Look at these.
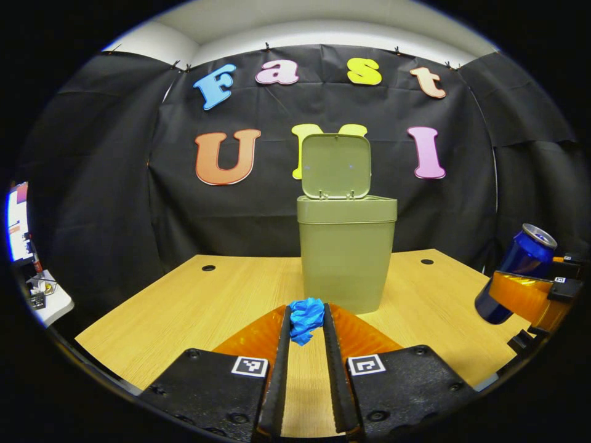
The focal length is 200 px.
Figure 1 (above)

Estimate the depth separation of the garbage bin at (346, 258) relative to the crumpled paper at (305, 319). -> The gap is 22.2 cm.
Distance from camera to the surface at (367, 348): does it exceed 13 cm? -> nope
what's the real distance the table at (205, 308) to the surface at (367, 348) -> Straight line: 46.5 cm.
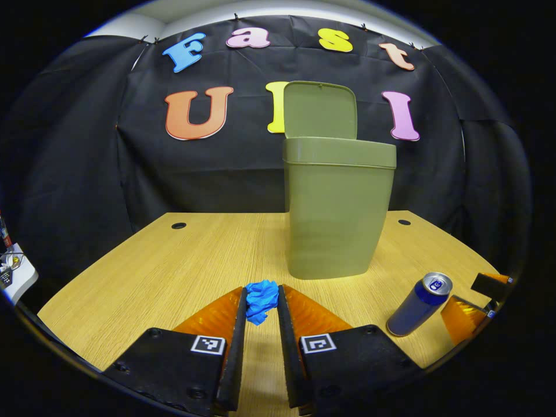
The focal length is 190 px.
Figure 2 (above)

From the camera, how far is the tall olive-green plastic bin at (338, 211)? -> Close to 27.3 cm.
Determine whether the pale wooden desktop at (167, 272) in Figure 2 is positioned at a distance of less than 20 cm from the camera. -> nope
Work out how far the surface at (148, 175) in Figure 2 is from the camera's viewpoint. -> Depth: 61.5 cm.
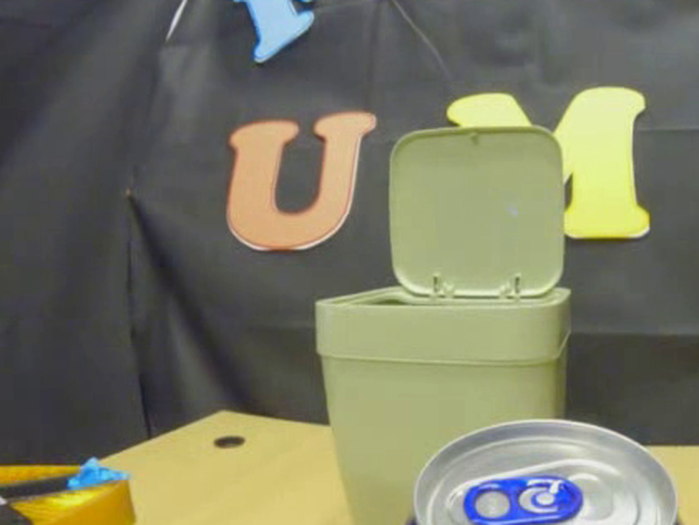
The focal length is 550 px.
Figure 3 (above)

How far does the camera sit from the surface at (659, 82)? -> About 74.8 cm.
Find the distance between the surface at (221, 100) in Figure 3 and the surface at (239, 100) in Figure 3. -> Roughly 5.3 cm.
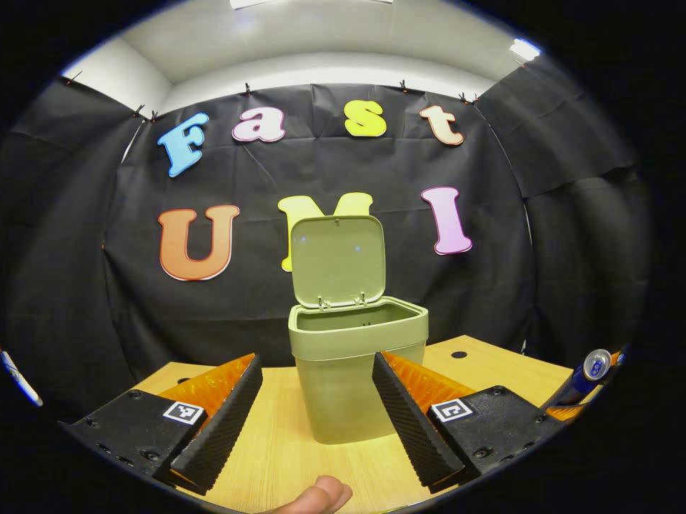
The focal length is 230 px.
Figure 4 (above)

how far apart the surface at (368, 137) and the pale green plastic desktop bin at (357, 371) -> Approximately 91.2 cm.
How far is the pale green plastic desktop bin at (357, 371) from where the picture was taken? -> I'd estimate 25.4 cm.
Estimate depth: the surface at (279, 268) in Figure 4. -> Around 68.9 cm.
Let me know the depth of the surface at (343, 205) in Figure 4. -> It's 76.2 cm away.
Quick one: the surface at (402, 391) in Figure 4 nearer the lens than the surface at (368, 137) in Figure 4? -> yep
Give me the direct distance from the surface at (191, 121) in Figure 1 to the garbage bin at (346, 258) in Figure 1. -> Looks like 90.4 cm.
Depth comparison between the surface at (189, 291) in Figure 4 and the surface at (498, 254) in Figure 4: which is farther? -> The surface at (498, 254) in Figure 4 is the more distant one.
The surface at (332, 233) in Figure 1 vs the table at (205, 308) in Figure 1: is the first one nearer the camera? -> yep
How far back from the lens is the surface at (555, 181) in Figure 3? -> Somewhere near 51.7 cm.
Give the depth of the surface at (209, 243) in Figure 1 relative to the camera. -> Somewhere near 77.7 cm.
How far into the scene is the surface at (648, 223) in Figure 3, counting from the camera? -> Depth: 74.7 cm.
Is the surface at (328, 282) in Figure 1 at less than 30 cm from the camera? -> nope
